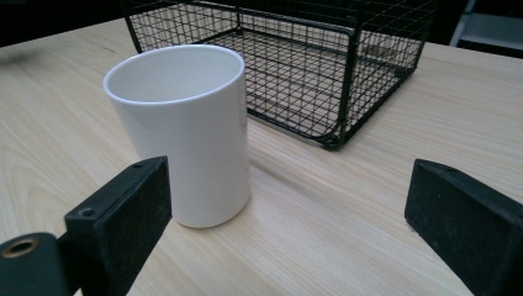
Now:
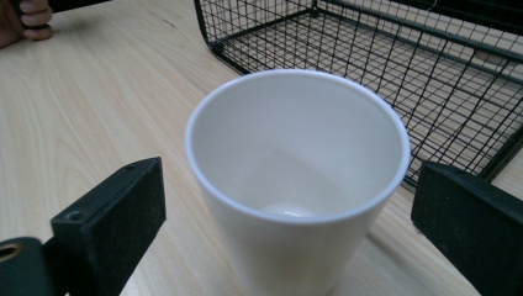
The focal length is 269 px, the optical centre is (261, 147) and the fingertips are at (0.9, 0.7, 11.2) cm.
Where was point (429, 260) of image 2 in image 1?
[318, 184]
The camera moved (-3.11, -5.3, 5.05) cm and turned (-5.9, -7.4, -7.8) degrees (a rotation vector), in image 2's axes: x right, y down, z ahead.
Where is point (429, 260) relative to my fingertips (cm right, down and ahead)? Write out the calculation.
In image 1: (318, 184)
Lens distortion: small
With the camera's turn undone = (318, 184) rotated by (5.9, 7.4, 7.8) degrees = (351, 167)
Disparity in y = 167 - 260 = -93 px
Pixels from centre = 167 - 147 = 20 px
Depth = (focal length · move down - pixels from centre · move ahead) / disparity = (269 · (-5.3) - 20 · 5.05) / (-93) = (-1425.7 - 101) / (-93) = -1526.7 / (-93) = 16.4 cm
Right of the camera ≈ 10.4 cm
Down from the camera ≈ 7.0 cm
From the fingertips = (right, down, depth) - fingertips = (10.4, 7.0, 16.4) - (0.9, 0.7, 11.2) = (9.5, 6.3, 5.2) cm
Is that point where the fingertips would close? no
